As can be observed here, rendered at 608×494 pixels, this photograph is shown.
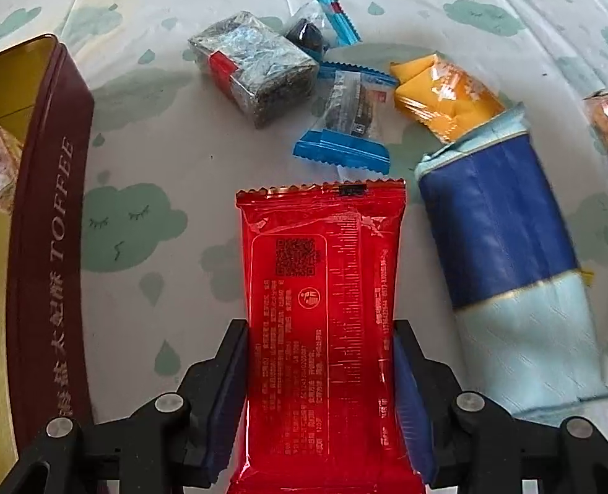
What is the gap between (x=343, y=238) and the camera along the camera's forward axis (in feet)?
0.376

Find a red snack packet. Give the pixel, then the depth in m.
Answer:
[321, 333], 0.109 m

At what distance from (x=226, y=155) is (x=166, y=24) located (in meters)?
0.121

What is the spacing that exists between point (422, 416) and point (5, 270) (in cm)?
13.0

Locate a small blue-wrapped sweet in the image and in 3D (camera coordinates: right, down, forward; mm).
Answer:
(317, 26), at (6, -112, 171)

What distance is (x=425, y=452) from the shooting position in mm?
70

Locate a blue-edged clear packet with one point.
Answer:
(345, 122)

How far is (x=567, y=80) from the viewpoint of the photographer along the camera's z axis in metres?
0.206

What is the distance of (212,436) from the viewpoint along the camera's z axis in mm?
72

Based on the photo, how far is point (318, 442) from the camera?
0.324 feet

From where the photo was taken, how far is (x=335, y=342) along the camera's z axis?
10.8 centimetres

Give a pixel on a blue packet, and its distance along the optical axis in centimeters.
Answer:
(509, 258), 12.6 centimeters

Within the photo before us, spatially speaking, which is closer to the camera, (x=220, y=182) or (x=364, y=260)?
(x=364, y=260)

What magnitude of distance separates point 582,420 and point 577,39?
0.323 m

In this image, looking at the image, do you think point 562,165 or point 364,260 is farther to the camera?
point 562,165

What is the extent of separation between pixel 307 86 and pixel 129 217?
0.103m

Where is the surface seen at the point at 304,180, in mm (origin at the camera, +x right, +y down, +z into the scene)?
(0, -30, 170)

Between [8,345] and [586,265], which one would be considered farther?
[586,265]

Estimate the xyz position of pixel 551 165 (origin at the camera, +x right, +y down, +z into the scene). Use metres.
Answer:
(0.139, -0.045, 0.179)

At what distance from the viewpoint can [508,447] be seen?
60 millimetres

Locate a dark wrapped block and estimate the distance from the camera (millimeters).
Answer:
(252, 63), 159 millimeters

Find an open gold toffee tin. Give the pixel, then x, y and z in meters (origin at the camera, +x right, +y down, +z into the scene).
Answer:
(39,258), at (-0.099, 0.005, 0.118)

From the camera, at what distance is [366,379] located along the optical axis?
0.345 feet
